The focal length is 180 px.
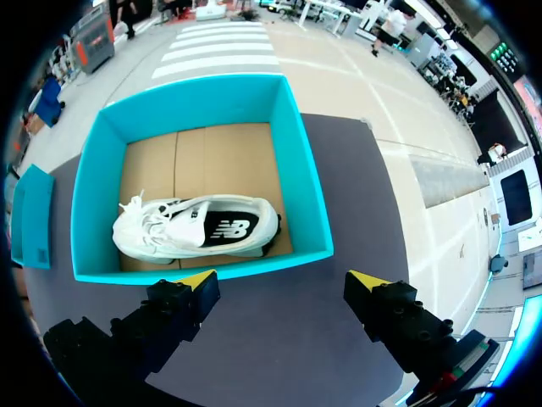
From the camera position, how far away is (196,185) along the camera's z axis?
1.009 feet

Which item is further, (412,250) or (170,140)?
(412,250)

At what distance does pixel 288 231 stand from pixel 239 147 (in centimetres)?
19.7

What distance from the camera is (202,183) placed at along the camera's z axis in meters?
0.312

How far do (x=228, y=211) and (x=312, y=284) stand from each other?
0.204 meters

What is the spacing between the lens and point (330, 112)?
147.3 centimetres

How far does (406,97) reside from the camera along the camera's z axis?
83.22 inches

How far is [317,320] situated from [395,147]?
78.02 inches

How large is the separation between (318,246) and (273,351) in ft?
0.799

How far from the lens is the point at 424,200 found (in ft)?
5.158

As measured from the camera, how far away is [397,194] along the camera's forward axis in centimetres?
143.4

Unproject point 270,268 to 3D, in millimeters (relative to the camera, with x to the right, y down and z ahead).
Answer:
(-12, 61, 175)

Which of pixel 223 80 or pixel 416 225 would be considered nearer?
pixel 223 80

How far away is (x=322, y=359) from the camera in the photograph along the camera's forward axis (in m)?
0.277

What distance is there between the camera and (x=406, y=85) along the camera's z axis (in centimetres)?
231.9

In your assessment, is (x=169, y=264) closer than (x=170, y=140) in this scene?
Yes

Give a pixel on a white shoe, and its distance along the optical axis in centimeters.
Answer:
(199, 230), 18.9 centimeters

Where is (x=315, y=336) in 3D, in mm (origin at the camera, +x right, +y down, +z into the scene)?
(66, 258, 290)
